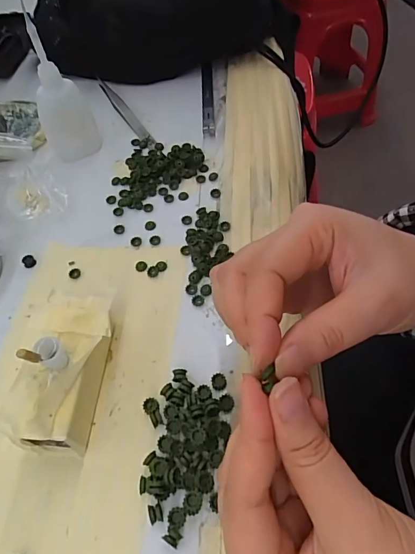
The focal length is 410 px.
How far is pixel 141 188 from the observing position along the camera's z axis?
0.338 metres

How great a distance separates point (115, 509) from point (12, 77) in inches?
17.90

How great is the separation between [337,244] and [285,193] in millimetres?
144

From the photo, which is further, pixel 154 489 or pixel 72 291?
pixel 72 291

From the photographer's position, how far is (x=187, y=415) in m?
0.233

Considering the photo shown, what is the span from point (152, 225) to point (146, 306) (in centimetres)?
6.9

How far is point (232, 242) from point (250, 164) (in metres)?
0.080

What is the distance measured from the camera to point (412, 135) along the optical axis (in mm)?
1716

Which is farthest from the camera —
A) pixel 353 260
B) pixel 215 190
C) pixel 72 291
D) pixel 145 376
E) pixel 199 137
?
pixel 199 137

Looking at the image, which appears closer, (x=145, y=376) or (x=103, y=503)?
(x=103, y=503)

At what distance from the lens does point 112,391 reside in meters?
0.251

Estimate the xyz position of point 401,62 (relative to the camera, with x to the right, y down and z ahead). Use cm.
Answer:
(71.2, -79.0, 146.2)

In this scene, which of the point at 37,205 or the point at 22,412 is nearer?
the point at 22,412

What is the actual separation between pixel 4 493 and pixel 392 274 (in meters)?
0.224

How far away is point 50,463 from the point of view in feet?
0.760

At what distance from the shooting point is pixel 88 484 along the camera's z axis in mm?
225

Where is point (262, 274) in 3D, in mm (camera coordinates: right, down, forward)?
(24, -1, 178)

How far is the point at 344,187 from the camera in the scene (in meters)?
1.796

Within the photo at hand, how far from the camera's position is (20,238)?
1.028 ft

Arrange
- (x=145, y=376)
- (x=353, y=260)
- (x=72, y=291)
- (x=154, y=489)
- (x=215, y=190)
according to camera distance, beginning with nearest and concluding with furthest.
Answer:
(x=353, y=260), (x=154, y=489), (x=145, y=376), (x=72, y=291), (x=215, y=190)

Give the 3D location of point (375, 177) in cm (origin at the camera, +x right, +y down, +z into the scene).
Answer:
(74.1, -44.1, 179.6)

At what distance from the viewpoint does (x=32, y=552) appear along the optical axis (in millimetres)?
212
